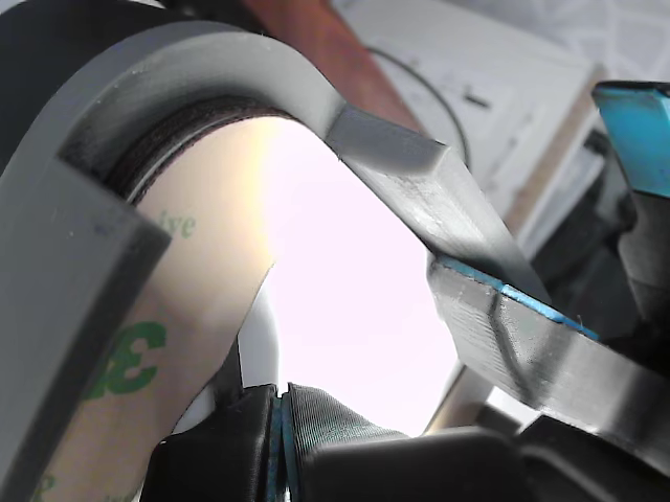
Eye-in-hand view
**Question:** the depth at the point at (277,166) in inches?
**Answer:** 4.1 in.

**Question:** What's the depth of the point at (232,278) in this frame in inches?
**Answer:** 4.3 in.

**Question:** quick check: the point at (53,341) or the point at (450,281) closer to cam?
**Answer:** The point at (53,341).

**Question:** From the viewpoint of this shot, is the point at (7,396) under 1.5 in away? Answer yes or no.
**Answer:** No.

**Question:** Report the depth value at the point at (103,88). I need it in inches.
**Answer:** 3.3 in.

**Question:** If I'm looking through this camera, how far away is the point at (23,415) in inches?
**Answer:** 2.8 in.

**Question:** Q: distance between the point at (277,166) and the point at (53,341) in inches?
**Answer:** 1.8 in.

